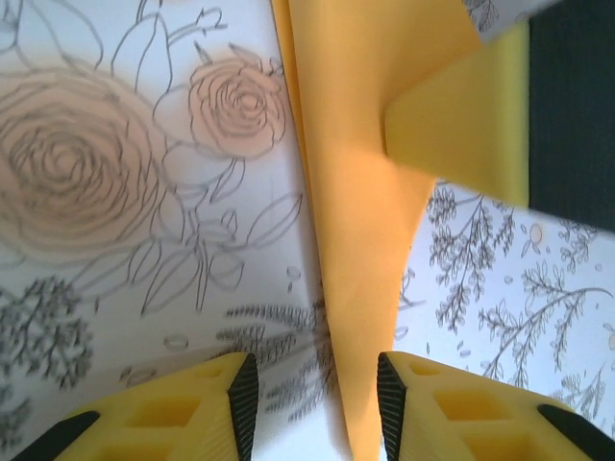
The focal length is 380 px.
Is it more than 4.3 cm from the camera to the point at 364,118?
Answer:
Yes.
Check whether the point at 336,250 lies at a greater depth than the point at 108,107.
Answer:
Yes.
Give the depth of the point at 173,356 relative to the camera.
Answer:
8.8 cm.
Please report the distance between the lens and the point at 199,333.
Answer:
9.1 cm.
Estimate the distance from the camera to the point at 276,368.
Answer:
10.1 cm.
Can you tell how far the point at 395,93 is from the camera?
Answer:
10.6 cm.
What's the spatial distance between the point at 199,333 and the point at 173,356?
Answer:
0.8 cm.
